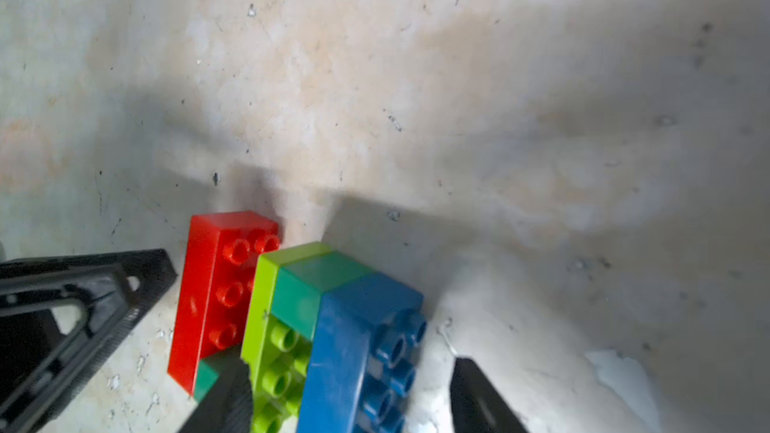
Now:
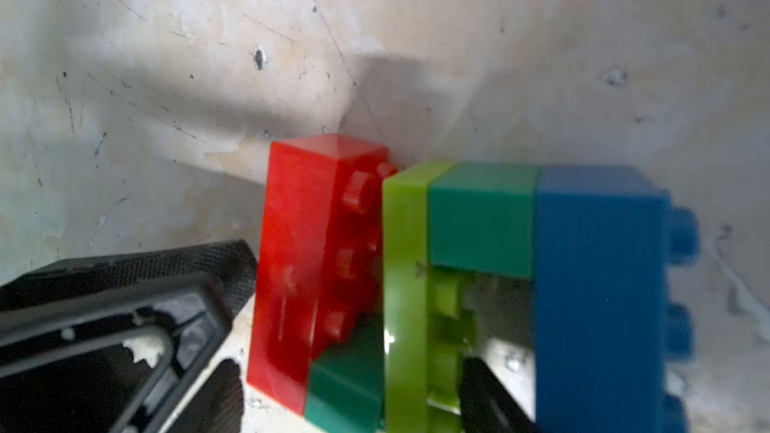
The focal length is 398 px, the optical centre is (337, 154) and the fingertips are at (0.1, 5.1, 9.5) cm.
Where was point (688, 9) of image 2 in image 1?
[425, 180]
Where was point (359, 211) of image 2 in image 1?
[235, 264]
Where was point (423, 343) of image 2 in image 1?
[258, 362]
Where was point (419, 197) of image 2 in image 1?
[273, 271]
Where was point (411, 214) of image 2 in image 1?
[267, 279]
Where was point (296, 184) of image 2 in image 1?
[201, 242]
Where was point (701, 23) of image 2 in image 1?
[431, 189]
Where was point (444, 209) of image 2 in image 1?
[283, 283]
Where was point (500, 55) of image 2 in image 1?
[340, 194]
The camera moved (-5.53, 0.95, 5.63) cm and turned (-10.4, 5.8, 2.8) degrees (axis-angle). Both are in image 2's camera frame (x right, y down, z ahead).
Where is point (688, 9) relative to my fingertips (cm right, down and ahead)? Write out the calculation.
Match in image 1: (425, 180)
Lens distortion: small
With the camera's turn undone = (425, 180) rotated by (10.4, -5.8, -2.8) degrees = (383, 104)
Disparity in x = 383 − 688 = -305 px
Pixels from centre = 383 − 337 = 46 px
Depth = (focal length × move right − pixels from centre × move ahead) / disparity = (398 × (-5.53) − 46 × 5.63) / (-305) = (-2200.94 − 258.98) / (-305) = -2459.92 / (-305) = 8.1 cm
Right of the camera ≈ 7.1 cm
Down from the camera ≈ -2.7 cm
Offset = (right, down, depth) − fingertips = (7.1, -2.7, 8.1) − (0.1, 5.1, 9.5) = (7.0, -7.8, -1.4) cm
If I closed now, would that point be between the fingertips? no
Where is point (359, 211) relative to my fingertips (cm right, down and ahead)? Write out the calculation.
Match in image 1: (235, 264)
Lens distortion: small
With the camera's turn undone = (235, 264) rotated by (10.4, -5.8, -2.8) degrees = (199, 197)
Disparity in x = 199 − 359 = -160 px
Pixels from centre = 199 − 337 = -138 px
Depth = (focal length × move right − pixels from centre × move ahead) / disparity = (398 × (-5.53) − (-138) × 5.63) / (-160) = (-2200.94 − (-776.94)) / (-160) = -1424 / (-160) = 8.9 cm
Right of the camera = (x − centre x) × depth / focal length = (359 − 337) × 8.9 / 398 = 0.5 cm
Down from the camera = (y − centre y) × depth / focal length = (211 − 154) × 8.9 / 398 = 1.3 cm
Offset = (right, down, depth) − fingertips = (0.5, 1.3, 8.9) − (0.1, 5.1, 9.5) = (0.4, -3.8, -0.6) cm
If I closed now, would that point be between the fingertips? no
